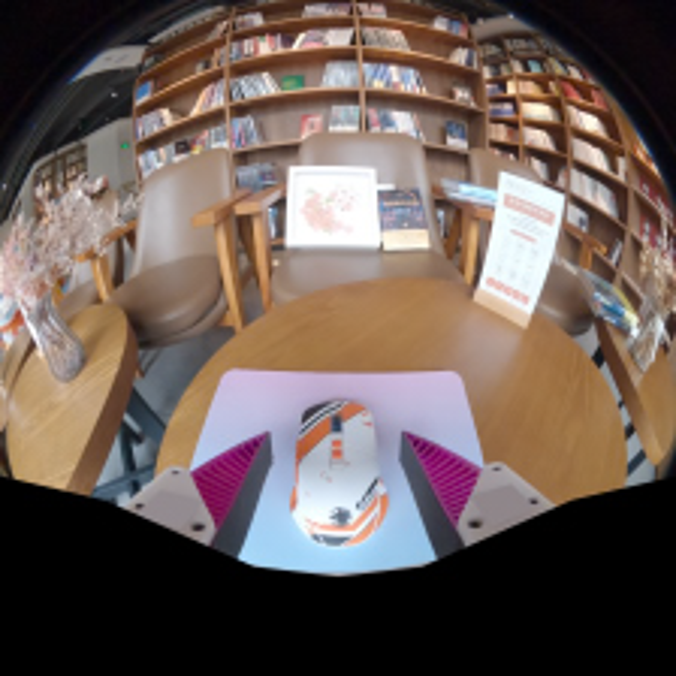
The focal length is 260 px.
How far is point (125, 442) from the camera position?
0.566 m

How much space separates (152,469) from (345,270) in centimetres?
77.3

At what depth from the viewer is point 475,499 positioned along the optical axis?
76 millimetres

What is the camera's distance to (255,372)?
279 mm

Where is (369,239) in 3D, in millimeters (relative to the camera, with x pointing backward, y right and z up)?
(-782, 99, 302)

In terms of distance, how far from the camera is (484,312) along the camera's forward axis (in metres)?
0.361

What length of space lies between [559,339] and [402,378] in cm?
29.2

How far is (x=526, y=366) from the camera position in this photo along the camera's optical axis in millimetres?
275

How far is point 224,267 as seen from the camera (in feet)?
2.151

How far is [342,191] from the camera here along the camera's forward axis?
0.756m

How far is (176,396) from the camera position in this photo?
0.878 metres

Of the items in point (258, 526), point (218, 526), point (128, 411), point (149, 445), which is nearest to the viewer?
point (218, 526)

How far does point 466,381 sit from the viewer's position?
0.265 metres

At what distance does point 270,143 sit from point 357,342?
167.8 centimetres

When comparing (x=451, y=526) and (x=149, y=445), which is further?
(x=149, y=445)

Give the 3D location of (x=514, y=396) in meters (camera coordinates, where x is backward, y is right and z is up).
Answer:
(-0.243, 0.199, -0.068)

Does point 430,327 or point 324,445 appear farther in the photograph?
point 430,327

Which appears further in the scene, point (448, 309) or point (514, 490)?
point (448, 309)

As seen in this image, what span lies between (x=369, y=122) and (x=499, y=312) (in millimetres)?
1559

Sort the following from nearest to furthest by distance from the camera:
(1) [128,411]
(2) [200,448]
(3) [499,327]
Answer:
(2) [200,448] < (3) [499,327] < (1) [128,411]

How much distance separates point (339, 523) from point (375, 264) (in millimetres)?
643

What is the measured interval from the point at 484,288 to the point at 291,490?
15.40 inches

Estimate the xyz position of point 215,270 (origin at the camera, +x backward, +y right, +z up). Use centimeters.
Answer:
(-72.3, -37.0, 20.2)
